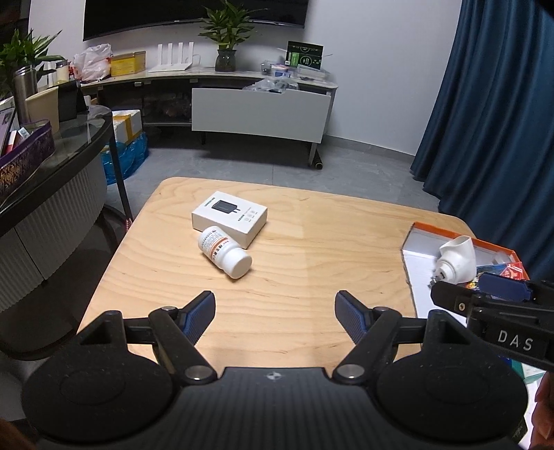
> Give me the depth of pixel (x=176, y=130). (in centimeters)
Approximately 145.8 cm.
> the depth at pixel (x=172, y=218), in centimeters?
Somewhere near 31.8 cm.
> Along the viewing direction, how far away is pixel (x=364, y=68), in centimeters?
122.1 cm from the camera.
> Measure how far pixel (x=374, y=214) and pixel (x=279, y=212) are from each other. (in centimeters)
approx 15.4 cm
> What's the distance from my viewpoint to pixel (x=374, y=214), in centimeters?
Depth: 38.7 cm.
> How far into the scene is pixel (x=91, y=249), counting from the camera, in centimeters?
Estimated at 72.7 cm.
